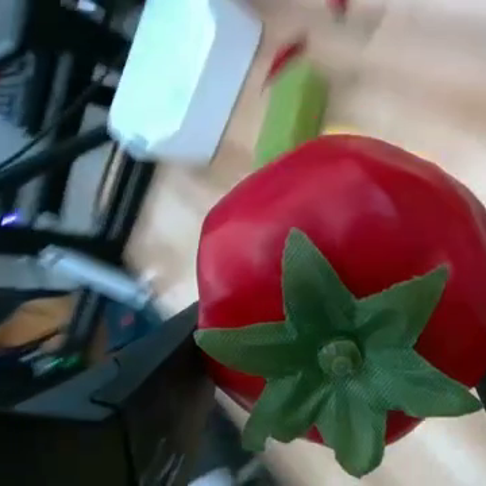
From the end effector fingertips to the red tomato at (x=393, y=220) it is 0.043 m.
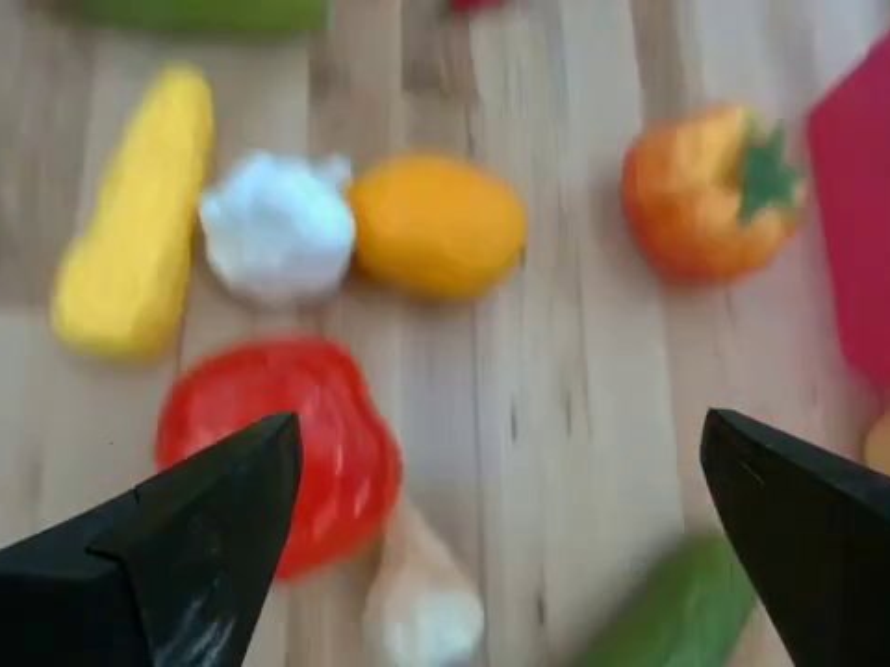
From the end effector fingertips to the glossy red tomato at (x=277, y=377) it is 0.099 m.
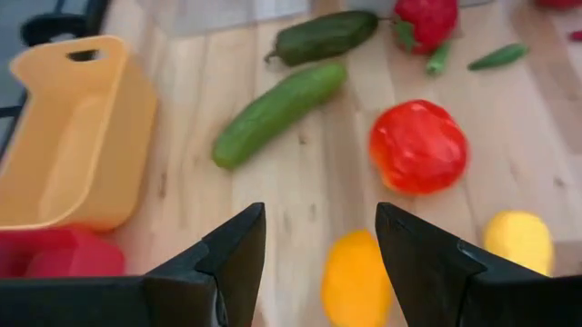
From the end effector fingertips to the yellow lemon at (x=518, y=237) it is 0.185 m.
